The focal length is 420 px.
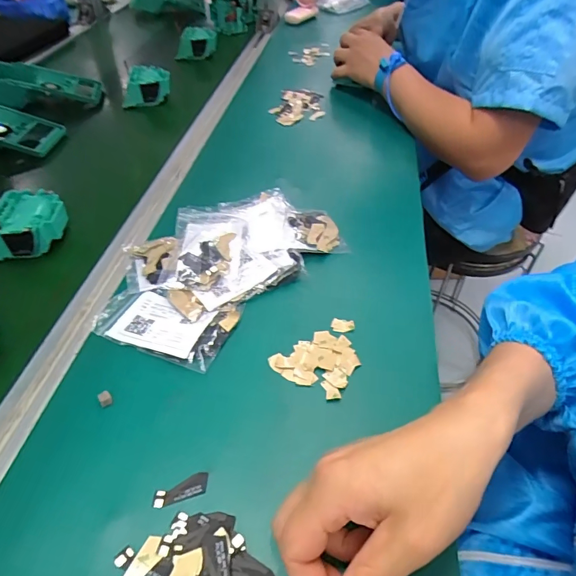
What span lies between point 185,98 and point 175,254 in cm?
78.4

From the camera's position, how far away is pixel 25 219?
1.391 feet

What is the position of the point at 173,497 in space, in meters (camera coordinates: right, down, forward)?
(-0.075, 0.138, 0.277)

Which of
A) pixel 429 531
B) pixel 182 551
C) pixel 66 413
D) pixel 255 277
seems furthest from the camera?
pixel 255 277

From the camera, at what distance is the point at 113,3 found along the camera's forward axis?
1074 mm

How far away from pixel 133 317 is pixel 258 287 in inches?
4.56

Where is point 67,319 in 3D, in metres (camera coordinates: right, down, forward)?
(-0.198, 0.028, 0.377)

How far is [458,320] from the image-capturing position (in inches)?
53.36

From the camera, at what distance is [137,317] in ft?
1.241

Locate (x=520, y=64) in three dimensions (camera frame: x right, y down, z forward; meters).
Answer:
(0.262, -0.251, 0.474)

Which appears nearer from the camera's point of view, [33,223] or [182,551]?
[182,551]

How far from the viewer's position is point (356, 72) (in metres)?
0.712

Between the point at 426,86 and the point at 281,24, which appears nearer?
the point at 426,86

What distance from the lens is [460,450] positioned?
22.1 centimetres

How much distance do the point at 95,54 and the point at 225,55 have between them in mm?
295

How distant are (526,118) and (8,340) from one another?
23.95 inches

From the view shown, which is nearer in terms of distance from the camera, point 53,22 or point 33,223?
point 33,223

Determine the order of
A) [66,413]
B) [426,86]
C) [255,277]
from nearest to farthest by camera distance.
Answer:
[66,413]
[255,277]
[426,86]

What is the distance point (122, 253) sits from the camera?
0.434 meters

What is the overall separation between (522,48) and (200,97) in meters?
0.784

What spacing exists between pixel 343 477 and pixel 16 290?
0.385m

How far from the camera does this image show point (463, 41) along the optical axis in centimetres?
55.6

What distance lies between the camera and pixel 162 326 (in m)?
0.371
